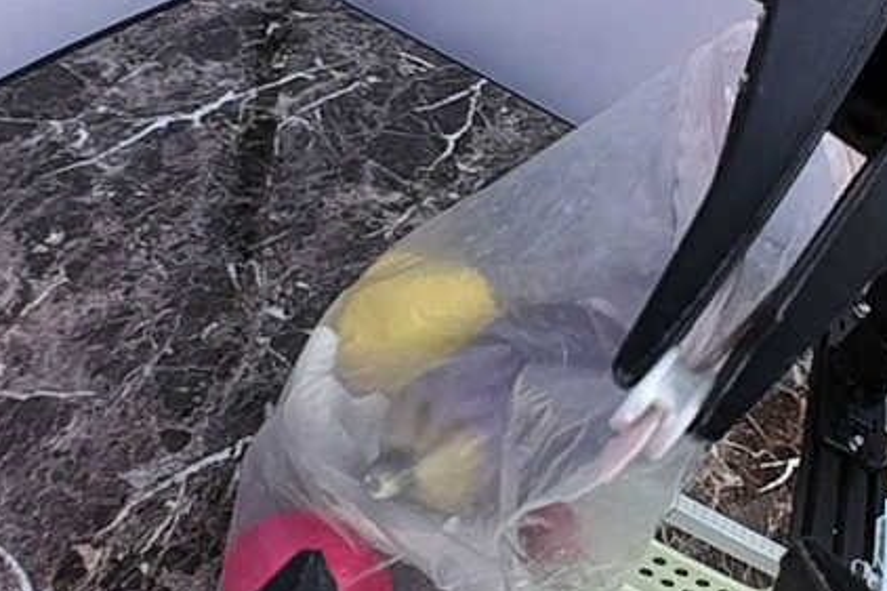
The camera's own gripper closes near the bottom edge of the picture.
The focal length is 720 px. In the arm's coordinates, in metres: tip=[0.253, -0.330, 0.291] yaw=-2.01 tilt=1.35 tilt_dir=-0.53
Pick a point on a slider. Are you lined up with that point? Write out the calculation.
Slider: at (667, 400)
Where the gripper would land if lowered vertically: below the picture
Error right in the picture ≈ 0.008 m
Error up in the picture ≈ 0.021 m
Picture right, in the arm's axes = (cos(yaw), sin(yaw)) = (cos(-2.01), sin(-2.01)) = (-0.425, -0.905)
Picture up, in the arm's axes = (-sin(yaw), cos(yaw)) = (0.905, -0.425)
Move = error right · picture right + error up · picture up = 0.008 · (-0.425, -0.905) + 0.021 · (0.905, -0.425) = (0.016, -0.016) m
New position = tip + move = (0.253, -0.330) + (0.016, -0.016) = (0.269, -0.346) m
Distance to move = √(0.016² + (-0.016)²) = 0.023 m
Lined up (within 0.02 m)? 0.023 ≥ 0.02, so no
